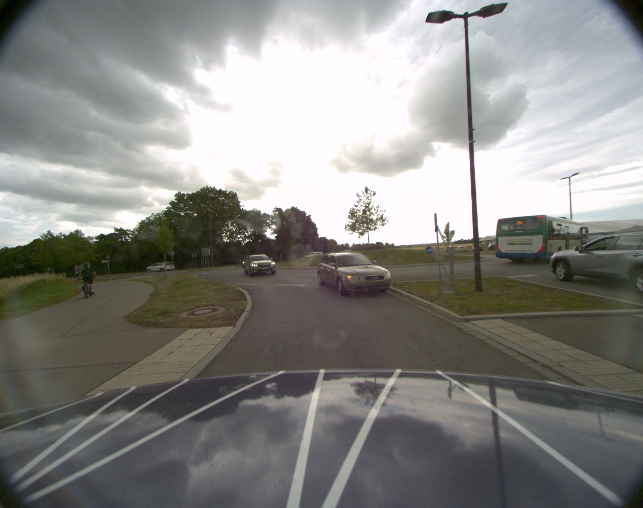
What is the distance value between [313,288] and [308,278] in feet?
11.3

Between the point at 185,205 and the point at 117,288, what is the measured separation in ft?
110

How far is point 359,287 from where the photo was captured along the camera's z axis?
7170mm

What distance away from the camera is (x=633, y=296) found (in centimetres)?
613

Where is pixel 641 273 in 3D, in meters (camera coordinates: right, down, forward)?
(7.79, 0.41, 5.52)

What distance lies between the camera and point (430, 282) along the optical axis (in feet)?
32.5

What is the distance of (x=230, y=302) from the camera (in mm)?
7608

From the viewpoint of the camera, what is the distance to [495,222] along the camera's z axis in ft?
48.8

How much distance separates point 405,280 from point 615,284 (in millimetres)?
6134

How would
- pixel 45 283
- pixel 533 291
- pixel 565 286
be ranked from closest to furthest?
pixel 533 291, pixel 565 286, pixel 45 283

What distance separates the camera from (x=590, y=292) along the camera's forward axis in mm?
6702

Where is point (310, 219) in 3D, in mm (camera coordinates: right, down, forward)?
(-3512, -10283, 62971)

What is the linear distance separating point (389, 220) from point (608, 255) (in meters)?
19.5

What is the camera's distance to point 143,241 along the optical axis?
5249 centimetres

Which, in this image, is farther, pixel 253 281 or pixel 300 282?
pixel 253 281

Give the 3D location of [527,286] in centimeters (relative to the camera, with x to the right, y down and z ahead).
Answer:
(676, 100, 747)

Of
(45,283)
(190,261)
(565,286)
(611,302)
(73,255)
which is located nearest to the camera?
(611,302)

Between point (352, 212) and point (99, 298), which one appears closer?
point (99, 298)

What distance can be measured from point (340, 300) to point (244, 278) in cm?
1024

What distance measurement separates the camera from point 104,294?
12112 mm

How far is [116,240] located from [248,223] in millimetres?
33029

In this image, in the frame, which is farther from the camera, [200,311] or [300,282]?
[300,282]

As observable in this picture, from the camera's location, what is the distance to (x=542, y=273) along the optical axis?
10.8 m
